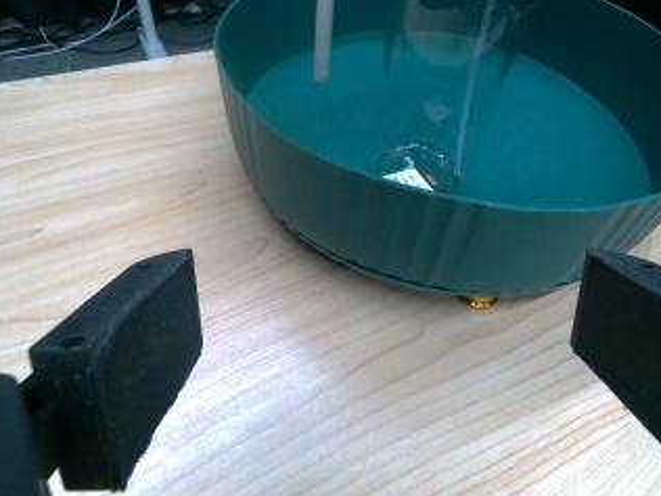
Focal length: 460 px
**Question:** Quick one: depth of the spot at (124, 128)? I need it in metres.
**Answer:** 0.331 m.

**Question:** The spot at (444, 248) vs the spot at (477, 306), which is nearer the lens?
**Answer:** The spot at (444, 248).

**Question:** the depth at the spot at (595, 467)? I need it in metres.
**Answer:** 0.197 m.

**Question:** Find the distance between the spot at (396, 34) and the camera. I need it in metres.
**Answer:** 0.211 m.

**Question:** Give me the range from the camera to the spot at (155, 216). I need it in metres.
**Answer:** 0.278 m.

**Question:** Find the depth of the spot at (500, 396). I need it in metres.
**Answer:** 0.216 m.

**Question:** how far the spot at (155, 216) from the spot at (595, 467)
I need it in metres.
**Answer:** 0.264 m.

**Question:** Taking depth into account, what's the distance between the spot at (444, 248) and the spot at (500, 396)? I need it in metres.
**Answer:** 0.082 m.

